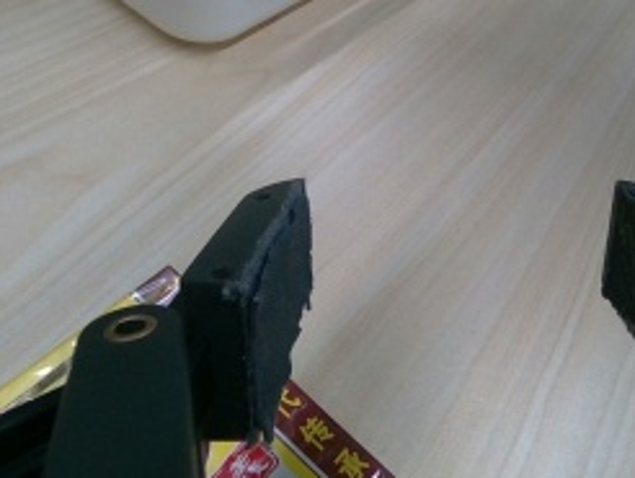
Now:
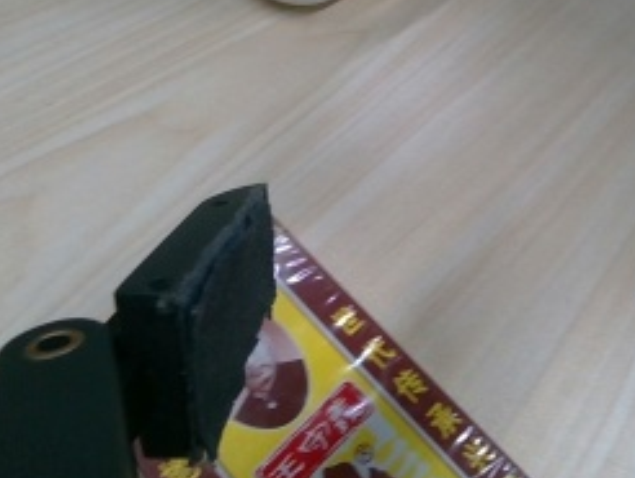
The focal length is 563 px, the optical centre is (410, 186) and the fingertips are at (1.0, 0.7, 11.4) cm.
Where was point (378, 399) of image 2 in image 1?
[282, 450]
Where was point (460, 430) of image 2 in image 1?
[368, 474]
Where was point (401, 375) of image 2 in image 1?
[307, 424]
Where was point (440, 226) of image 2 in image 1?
[346, 265]
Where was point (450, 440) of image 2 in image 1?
out of view
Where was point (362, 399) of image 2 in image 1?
[266, 452]
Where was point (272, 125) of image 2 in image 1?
[171, 167]
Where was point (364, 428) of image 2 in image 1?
out of view
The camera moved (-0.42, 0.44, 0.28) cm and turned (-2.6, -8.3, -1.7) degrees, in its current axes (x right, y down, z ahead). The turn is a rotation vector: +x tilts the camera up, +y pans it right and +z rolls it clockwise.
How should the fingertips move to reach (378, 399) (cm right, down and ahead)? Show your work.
Same point in image 1: (282, 450)
Lens distortion: small
Corrected for the turn = (282, 450) rotated by (2.6, 8.3, 1.7) degrees = (360, 411)
Disparity in x = 360 - 378 = -18 px
Pixels from centre = 360 - 410 = -50 px
Depth = (focal length × move right - pixels from centre × move ahead) / disparity = (563 × (-0.42) - (-50) × 0.28) / (-18) = (-236.46 - (-14)) / (-18) = -222.46 / (-18) = 12.4 cm
Right of the camera = (x - centre x) × depth / focal length = (378 - 410) × 12.4 / 563 = -0.7 cm
Down from the camera = (y - centre y) × depth / focal length = (399 - 186) × 12.4 / 563 = 4.7 cm
From the fingertips = (right, down, depth) - fingertips = (-0.7, 4.7, 12.4) - (1.0, 0.7, 11.4) = (-1.7, 4.0, 1.0) cm
Between the fingers? no
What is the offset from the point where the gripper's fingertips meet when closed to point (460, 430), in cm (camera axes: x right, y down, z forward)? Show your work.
Same point in image 1: (368, 474)
Lens distortion: small
Corrected for the turn = (368, 474) rotated by (2.6, 8.3, 1.7) degrees = (442, 442)
Disparity in x = 442 - 460 = -18 px
Pixels from centre = 442 - 410 = 32 px
Depth = (focal length × move right - pixels from centre × move ahead) / disparity = (563 × (-0.42) - 32 × 0.28) / (-18) = (-236.46 - 8.96) / (-18) = -245.42 / (-18) = 13.6 cm
Right of the camera = (x - centre x) × depth / focal length = (460 - 410) × 13.6 / 563 = 1.2 cm
Down from the camera = (y - centre y) × depth / focal length = (430 - 186) × 13.6 / 563 = 5.9 cm
From the fingertips = (right, down, depth) - fingertips = (1.2, 5.9, 13.6) - (1.0, 0.7, 11.4) = (0.2, 5.2, 2.2) cm
Between the fingers? no
